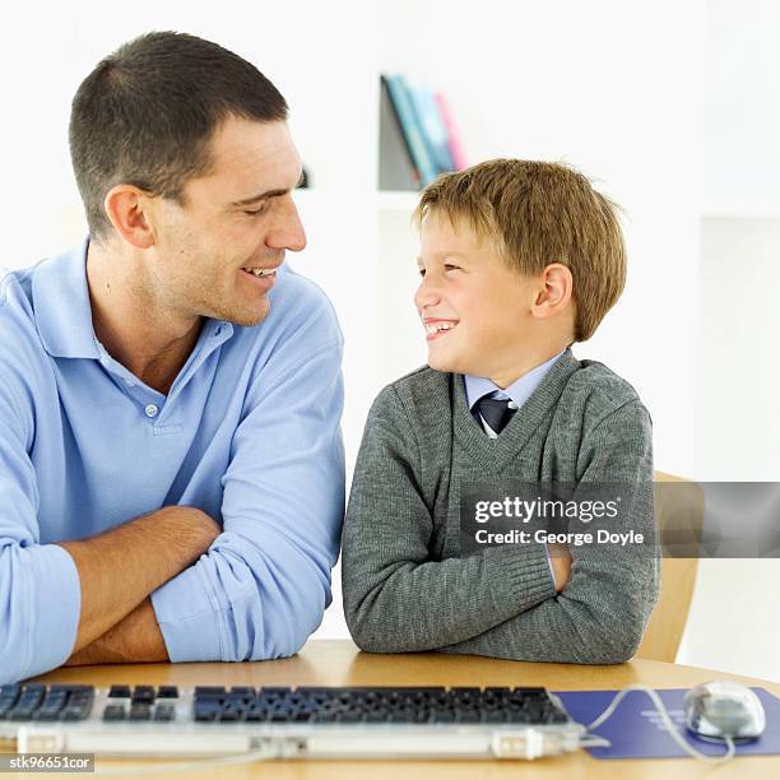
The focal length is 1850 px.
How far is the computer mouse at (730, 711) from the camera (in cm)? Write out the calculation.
Edges: (684, 712), (765, 712)
True size ≈ 6.3 cm
Size in the image = 765 - 684 = 81 px
Distance from the camera = focal length × true size / size in the image = 1850 × 6.3 / 81 = 143.9 cm
